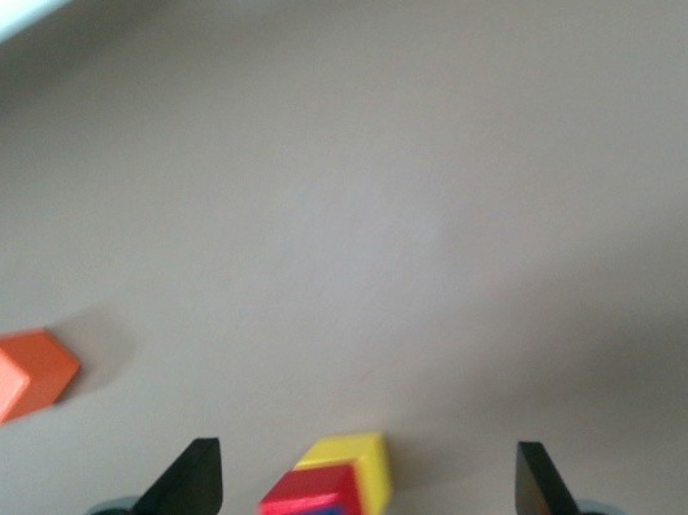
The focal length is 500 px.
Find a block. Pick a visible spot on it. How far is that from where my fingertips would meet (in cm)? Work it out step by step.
Where the fingertips would meet: at (373, 454), depth ≈ 16.4 cm
Block: at (33, 367), depth ≈ 38.0 cm
Forward = object depth − fingertip depth = 38.0 − 16.4 = 21.6 cm
Right of the fingertips ≈ -27.5 cm
Down from the fingertips ≈ 1.4 cm
Straight-line distance = √(forward² + right² + down²) = √(21.6² + (-27.5)² + 1.4²) = 35.0 cm
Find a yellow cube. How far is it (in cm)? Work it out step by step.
Pixel: (361, 450)
Edge pixels: (322, 438), (389, 493)
Apparent span = √((389 − 322)² + (493 − 438)²) = 87 px
Actual span ≈ 6.4 cm
Distance = focal length × actual span / apparent span = 500 × 6.4 / 87 = 36.8 cm
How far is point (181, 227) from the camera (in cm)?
39.7
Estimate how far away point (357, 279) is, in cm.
37.6
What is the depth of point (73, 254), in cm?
41.3
